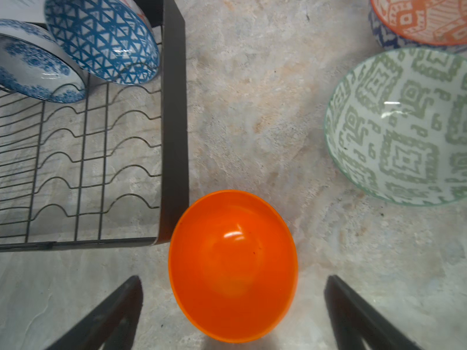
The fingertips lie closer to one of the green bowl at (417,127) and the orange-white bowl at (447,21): the green bowl.
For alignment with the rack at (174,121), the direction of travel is left.
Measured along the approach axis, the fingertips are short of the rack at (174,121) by 0.15m.
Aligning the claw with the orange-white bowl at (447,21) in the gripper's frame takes 0.21m right and 0.13m up.
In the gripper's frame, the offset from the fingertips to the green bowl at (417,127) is 0.17m right, 0.04m up and 0.12m forward.
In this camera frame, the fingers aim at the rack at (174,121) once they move up.
